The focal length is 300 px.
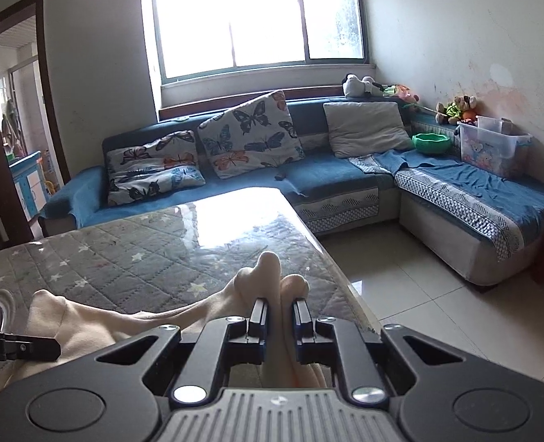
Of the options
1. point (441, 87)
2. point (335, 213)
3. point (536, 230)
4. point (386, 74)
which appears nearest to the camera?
point (536, 230)

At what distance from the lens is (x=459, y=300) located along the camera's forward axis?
111.3 centimetres

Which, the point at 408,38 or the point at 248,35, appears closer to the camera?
the point at 408,38

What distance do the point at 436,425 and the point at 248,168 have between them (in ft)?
6.143

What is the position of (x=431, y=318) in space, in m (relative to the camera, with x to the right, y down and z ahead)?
(0.642, 0.391, 1.063)

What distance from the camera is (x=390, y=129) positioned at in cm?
200.7

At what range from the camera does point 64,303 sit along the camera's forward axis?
22.4 cm

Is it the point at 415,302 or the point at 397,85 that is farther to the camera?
the point at 397,85

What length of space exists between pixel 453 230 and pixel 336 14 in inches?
99.46

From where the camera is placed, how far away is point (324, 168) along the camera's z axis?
1.744m

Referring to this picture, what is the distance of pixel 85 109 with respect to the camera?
1.805 metres

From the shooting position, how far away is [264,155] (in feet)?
6.298

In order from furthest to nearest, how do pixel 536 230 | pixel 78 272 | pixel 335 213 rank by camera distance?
pixel 335 213 → pixel 536 230 → pixel 78 272

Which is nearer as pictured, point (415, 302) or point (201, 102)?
point (415, 302)

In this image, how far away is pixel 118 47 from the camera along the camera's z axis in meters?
1.692

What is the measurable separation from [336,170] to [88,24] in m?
2.030

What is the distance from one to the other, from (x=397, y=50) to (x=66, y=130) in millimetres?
2825

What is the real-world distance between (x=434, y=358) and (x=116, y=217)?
1.620 m

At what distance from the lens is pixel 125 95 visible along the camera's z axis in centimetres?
185.5

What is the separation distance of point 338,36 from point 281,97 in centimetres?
141.8

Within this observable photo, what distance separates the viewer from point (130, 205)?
1.598 m

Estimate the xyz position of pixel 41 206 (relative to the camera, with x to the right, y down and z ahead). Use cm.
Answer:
(-276.3, -20.5, 287.7)

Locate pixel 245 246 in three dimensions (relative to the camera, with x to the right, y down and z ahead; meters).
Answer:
(-0.038, 0.036, 0.424)
